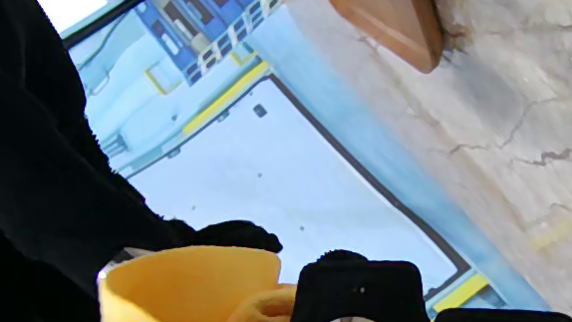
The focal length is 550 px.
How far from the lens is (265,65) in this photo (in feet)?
3.010

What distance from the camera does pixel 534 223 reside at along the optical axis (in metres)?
0.386

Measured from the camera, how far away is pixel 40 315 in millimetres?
161

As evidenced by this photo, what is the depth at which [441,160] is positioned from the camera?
0.547m

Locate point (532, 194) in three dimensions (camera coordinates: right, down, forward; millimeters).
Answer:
(172, 22, 361)

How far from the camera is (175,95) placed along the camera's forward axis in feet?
3.166

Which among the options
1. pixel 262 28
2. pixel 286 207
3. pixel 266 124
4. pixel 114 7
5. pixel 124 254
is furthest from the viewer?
pixel 114 7

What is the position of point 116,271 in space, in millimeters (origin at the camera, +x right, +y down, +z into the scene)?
(-35, 24, 120)

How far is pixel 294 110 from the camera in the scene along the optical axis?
2.787ft

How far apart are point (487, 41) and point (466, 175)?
0.683 ft

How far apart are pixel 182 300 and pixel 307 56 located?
797 millimetres

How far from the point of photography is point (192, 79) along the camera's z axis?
37.99 inches

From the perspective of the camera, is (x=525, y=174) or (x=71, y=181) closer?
(x=71, y=181)

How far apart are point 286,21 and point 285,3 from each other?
2.6 centimetres

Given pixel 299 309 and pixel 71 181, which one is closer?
pixel 299 309

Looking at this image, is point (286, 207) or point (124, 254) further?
point (286, 207)

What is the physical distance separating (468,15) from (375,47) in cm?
23.8

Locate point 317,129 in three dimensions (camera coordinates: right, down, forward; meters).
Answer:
(0.048, -0.043, 0.803)

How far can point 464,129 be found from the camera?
1.383 feet

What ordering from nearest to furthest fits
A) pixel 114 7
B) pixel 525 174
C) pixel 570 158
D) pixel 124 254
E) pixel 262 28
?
pixel 124 254, pixel 570 158, pixel 525 174, pixel 262 28, pixel 114 7

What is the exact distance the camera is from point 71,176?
131 millimetres

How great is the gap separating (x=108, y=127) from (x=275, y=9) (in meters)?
0.341
